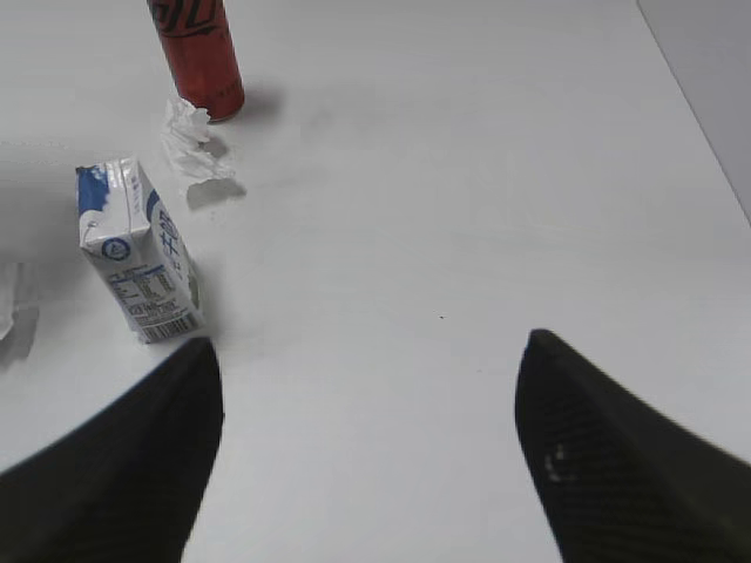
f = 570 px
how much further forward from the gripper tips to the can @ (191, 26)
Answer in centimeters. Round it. About 38 centimeters along the axis.
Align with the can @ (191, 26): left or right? I'd say left.
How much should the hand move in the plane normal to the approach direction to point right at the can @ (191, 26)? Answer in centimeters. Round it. You'd move 13 centimeters to the left and 5 centimeters up.
